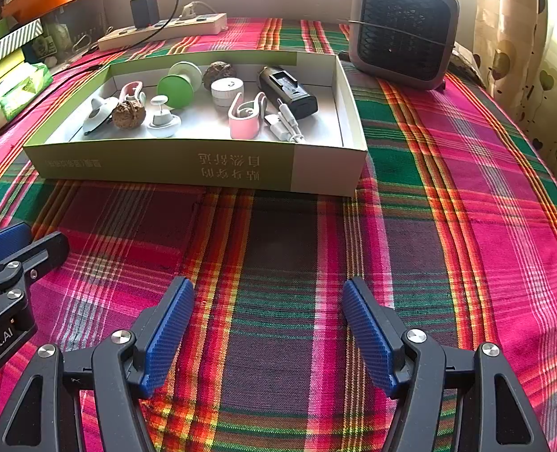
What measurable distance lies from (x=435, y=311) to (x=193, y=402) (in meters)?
0.120

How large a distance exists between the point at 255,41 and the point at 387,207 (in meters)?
0.327

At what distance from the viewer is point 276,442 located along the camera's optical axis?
8.5 centimetres

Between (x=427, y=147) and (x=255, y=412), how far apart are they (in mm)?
214

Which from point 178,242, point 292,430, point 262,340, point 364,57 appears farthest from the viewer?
point 364,57

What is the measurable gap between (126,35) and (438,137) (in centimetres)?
52.0

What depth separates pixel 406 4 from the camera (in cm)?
18.5

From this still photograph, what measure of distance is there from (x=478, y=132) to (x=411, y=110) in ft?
0.274

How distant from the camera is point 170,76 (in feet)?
0.611

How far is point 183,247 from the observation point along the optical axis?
13.7cm

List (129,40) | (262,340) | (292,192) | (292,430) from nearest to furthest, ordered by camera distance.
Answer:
(292,430), (262,340), (292,192), (129,40)

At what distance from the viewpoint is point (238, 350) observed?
108mm

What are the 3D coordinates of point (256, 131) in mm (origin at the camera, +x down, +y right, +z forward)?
(-66, -15, 183)

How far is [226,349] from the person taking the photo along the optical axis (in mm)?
108

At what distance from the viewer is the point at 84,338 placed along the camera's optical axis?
103 mm

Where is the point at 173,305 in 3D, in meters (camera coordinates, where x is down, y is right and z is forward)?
(0.029, -0.037, 0.090)

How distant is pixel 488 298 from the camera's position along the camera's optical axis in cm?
12.0

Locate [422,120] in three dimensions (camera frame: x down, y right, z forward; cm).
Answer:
(-9.6, 13.6, 21.9)

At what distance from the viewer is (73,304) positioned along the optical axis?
0.367ft

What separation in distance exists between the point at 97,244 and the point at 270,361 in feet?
0.377

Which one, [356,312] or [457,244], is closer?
[356,312]

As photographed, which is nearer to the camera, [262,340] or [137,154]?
[262,340]

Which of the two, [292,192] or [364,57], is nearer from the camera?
[292,192]
